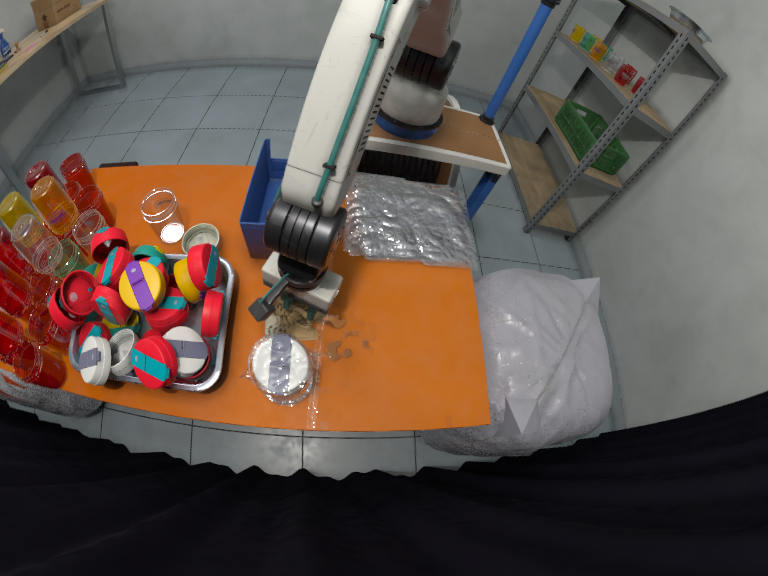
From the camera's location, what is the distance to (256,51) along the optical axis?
2.040 meters

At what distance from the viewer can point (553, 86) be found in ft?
6.600

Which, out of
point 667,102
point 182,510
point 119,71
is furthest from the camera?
point 119,71

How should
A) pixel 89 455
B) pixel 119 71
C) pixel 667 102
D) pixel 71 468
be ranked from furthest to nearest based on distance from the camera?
pixel 119 71 → pixel 667 102 → pixel 89 455 → pixel 71 468

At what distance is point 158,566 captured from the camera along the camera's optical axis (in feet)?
0.542

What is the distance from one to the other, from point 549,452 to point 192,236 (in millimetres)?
1476

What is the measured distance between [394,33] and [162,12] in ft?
9.616

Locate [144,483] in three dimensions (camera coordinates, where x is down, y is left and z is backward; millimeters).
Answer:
(382, 467, -435)

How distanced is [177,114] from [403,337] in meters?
2.282

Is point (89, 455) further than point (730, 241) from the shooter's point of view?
No

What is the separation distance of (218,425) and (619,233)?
220.7 centimetres

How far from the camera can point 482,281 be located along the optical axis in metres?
0.843

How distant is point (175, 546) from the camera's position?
219 mm

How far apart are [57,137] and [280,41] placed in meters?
2.009

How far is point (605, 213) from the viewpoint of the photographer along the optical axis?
1.630 metres

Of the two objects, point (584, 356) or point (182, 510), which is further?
point (584, 356)

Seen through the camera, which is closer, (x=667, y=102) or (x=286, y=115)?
(x=667, y=102)

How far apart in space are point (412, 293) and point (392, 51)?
0.492m

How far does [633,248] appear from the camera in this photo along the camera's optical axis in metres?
1.420

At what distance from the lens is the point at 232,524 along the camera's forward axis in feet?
1.184

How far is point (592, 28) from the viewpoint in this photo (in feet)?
4.778

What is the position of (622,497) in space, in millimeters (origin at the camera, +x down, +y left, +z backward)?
(310, -353, -321)

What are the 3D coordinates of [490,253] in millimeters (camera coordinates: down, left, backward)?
(-190, -585, -1726)
